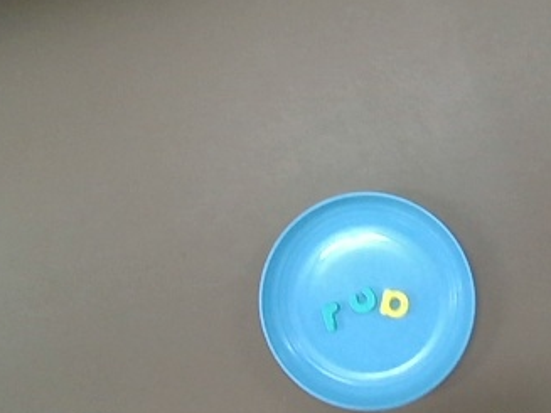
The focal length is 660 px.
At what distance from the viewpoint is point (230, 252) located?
645mm

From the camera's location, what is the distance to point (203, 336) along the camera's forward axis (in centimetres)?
64.7

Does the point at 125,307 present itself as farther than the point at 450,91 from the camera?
Yes

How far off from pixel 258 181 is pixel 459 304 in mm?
223

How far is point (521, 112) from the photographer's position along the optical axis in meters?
0.594

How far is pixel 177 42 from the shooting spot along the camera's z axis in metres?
0.663

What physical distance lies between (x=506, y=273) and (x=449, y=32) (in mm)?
236

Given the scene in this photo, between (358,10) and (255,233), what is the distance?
0.784ft

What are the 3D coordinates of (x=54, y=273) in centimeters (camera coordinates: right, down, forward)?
(-21.8, 6.7, 67.9)

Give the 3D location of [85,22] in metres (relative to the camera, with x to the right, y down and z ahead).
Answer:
(-0.192, -0.188, 0.683)

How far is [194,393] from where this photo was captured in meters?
0.646

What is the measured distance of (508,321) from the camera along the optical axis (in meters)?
0.590

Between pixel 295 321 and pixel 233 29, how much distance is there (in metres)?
0.292

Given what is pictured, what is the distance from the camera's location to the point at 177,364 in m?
0.650

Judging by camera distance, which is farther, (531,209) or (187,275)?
(187,275)

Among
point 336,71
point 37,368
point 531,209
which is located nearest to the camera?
point 531,209

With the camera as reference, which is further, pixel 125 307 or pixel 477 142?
pixel 125 307

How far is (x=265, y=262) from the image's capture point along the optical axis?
63.8 cm

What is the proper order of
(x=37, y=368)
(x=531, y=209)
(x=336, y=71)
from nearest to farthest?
(x=531, y=209), (x=336, y=71), (x=37, y=368)

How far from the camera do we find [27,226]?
2.252ft

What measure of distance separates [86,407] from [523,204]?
1.527ft

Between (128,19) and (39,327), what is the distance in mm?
321

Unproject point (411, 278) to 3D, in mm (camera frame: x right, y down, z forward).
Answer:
(128, 67, 601)
